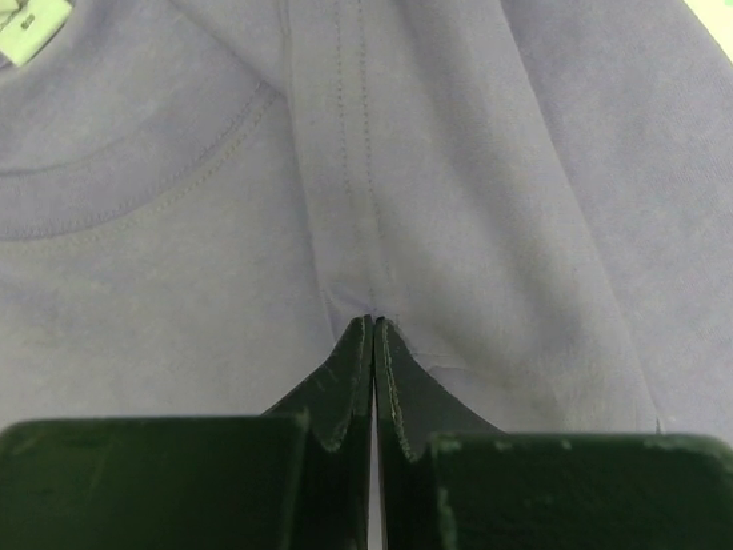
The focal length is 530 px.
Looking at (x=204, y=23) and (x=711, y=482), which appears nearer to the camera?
(x=711, y=482)

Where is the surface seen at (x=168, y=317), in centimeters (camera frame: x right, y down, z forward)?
(-6.2, 1.3, 16.5)

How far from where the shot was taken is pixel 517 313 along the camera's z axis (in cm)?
14.3

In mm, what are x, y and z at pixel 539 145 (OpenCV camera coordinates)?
(46, -35, 138)

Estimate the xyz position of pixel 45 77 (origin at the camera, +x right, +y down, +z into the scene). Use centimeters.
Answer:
(-9.9, -6.1, 16.2)

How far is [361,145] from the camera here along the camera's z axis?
0.483 ft

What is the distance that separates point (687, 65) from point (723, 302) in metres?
0.07

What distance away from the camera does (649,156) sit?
147mm

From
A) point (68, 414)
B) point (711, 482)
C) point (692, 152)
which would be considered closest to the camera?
point (711, 482)

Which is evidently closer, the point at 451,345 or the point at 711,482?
the point at 711,482

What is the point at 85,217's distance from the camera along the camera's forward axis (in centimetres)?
16.4

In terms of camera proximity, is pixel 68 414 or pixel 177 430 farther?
pixel 68 414

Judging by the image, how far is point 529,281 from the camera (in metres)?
0.14

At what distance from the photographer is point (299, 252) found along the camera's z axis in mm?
159

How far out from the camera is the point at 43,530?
30 mm

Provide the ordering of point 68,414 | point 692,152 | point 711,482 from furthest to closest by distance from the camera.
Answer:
1. point 68,414
2. point 692,152
3. point 711,482

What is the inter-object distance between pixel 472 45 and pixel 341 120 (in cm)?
4.0

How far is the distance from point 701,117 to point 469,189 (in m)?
0.07

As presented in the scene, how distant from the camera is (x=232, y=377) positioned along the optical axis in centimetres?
16.5

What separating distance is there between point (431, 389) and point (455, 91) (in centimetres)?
8.5

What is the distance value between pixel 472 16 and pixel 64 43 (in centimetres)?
12.3

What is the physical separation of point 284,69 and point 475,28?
0.179 feet

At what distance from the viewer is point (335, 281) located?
155 mm
